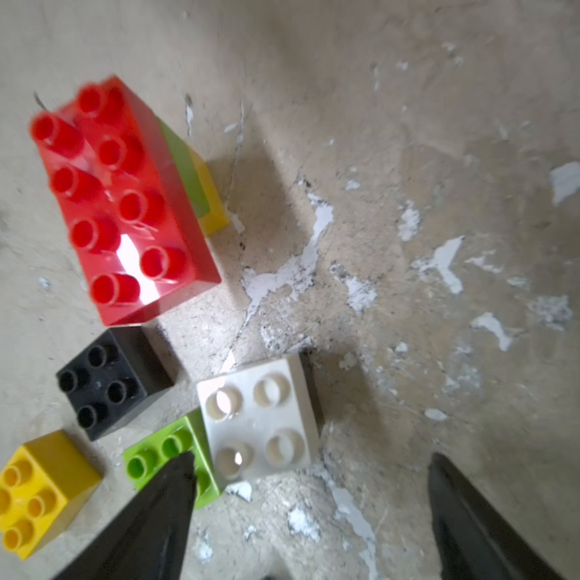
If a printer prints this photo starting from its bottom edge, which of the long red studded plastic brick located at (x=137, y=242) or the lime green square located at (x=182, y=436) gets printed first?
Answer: the lime green square
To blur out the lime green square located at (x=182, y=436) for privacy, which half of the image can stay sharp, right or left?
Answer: right
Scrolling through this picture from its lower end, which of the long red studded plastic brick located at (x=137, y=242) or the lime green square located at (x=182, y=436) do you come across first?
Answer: the lime green square
